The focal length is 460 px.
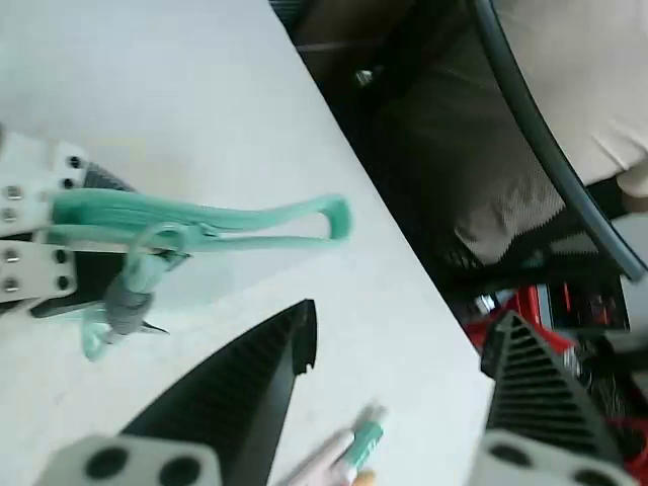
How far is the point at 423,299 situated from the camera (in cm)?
54.4

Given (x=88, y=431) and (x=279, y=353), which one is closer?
(x=279, y=353)

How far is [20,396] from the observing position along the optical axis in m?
0.29

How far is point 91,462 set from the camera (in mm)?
72

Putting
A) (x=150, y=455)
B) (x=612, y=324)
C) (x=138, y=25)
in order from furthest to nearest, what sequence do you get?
(x=612, y=324) → (x=138, y=25) → (x=150, y=455)

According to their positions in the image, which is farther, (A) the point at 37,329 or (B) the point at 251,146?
(B) the point at 251,146

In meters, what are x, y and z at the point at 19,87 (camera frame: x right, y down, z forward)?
(-0.240, -0.119, 0.347)

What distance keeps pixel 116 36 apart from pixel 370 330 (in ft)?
1.21

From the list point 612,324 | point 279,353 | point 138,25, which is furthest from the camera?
point 612,324

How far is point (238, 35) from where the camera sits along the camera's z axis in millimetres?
495

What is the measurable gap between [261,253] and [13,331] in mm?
198

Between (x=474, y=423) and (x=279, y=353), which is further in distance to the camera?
(x=474, y=423)

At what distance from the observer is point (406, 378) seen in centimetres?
49.2

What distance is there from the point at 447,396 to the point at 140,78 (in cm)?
45.4

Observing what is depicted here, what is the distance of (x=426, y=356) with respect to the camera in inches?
20.43

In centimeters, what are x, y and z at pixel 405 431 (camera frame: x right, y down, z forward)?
(7.2, 19.3, 46.9)

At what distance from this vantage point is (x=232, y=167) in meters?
0.44

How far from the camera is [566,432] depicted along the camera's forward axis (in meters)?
0.09

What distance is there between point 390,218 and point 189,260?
25.6cm

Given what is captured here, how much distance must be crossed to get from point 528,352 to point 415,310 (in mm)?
421

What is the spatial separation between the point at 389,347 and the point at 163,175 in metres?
0.28

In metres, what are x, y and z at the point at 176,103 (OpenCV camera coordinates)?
(-0.147, -0.129, 0.424)

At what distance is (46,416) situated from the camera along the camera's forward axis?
0.30 meters
